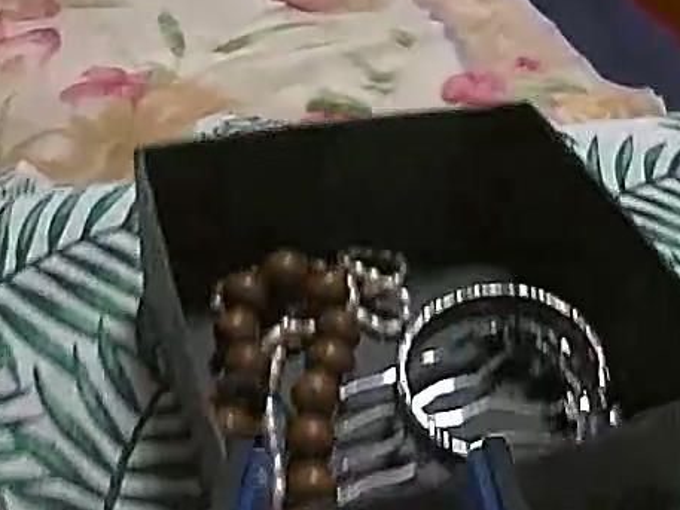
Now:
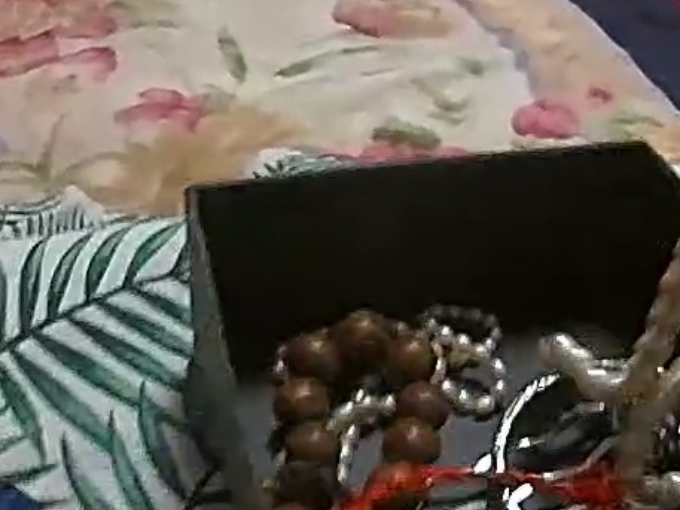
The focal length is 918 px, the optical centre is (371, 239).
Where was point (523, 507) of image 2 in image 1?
[425, 410]
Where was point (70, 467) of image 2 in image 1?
[41, 390]
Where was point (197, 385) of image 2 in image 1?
[147, 320]
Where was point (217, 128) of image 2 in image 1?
[159, 103]
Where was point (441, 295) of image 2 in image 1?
[357, 238]
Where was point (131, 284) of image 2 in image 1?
[88, 237]
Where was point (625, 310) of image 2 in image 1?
[519, 249]
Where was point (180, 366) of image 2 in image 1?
[132, 304]
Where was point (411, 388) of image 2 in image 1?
[328, 313]
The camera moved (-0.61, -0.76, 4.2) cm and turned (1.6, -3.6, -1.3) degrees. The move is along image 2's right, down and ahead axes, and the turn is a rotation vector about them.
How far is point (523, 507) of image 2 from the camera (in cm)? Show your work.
In image 1: (425, 410)
Lens distortion: too large to triangulate
Depth by eye ≈ 20.4 cm
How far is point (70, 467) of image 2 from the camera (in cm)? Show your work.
In image 1: (41, 390)
Lens distortion: too large to triangulate
Depth by eye ≈ 21.5 cm
